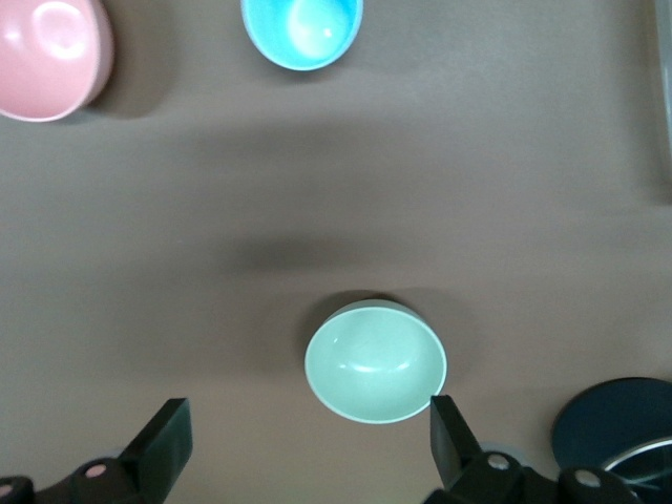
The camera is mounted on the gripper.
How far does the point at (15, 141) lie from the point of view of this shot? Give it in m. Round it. approximately 0.39 meters
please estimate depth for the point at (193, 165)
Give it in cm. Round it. approximately 38 centimeters
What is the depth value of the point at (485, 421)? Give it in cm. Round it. approximately 46 centimeters
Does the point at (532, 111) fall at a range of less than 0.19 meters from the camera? no
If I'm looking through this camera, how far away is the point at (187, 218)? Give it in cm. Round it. approximately 40 centimeters
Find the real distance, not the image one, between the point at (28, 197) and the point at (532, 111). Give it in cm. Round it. approximately 49 centimeters
